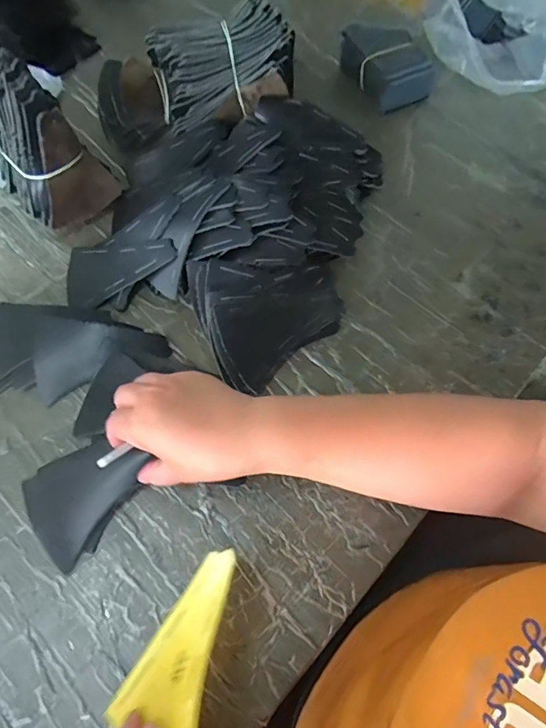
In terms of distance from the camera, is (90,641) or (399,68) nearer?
(90,641)

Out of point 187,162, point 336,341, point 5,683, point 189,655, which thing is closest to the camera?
point 189,655

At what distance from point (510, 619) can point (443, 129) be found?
536 millimetres

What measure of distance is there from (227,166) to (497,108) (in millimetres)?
365

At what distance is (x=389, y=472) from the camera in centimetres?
33.2

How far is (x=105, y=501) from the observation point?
0.391 m

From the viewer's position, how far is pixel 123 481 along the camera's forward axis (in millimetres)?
397

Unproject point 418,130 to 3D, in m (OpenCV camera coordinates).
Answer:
(0.174, -0.279, 0.576)

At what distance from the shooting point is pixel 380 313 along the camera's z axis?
0.475 m

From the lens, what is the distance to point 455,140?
0.572 metres

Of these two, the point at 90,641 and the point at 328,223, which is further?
the point at 328,223

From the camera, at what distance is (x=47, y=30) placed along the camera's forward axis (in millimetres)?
601

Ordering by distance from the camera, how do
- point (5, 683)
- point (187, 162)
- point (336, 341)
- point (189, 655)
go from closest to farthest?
point (189, 655), point (5, 683), point (336, 341), point (187, 162)

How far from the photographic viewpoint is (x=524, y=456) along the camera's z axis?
304mm

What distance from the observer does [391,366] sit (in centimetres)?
45.3

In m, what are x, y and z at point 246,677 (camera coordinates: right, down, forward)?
(-0.020, 0.230, 0.341)

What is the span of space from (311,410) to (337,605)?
15.8cm

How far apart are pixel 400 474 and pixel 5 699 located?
0.327m

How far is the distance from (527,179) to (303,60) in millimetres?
317

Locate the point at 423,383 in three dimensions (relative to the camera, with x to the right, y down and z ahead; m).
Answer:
(0.139, 0.019, 0.445)

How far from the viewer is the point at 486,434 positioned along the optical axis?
0.310m

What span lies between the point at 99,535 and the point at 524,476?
0.321 m

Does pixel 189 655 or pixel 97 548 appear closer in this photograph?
pixel 189 655
